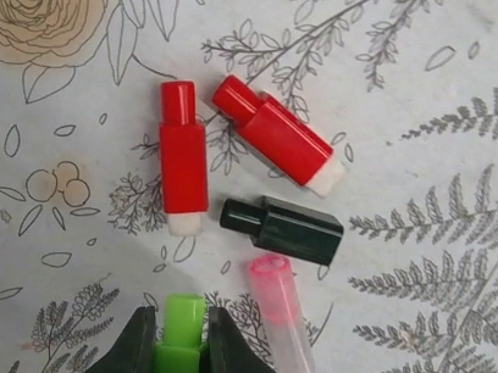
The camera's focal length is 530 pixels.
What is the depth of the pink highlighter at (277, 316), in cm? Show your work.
Physical size ≈ 1.2 cm
Opposite edges: (262, 320), (301, 311)
Apparent size = sqrt((301 - 262)^2 + (320 - 311)^2) = 40 px
Depth = focal length * physical size / apparent size = 530 * 1.2 / 40 = 15.9 cm
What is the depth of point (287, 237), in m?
0.146
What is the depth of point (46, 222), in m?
0.153
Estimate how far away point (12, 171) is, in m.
0.148
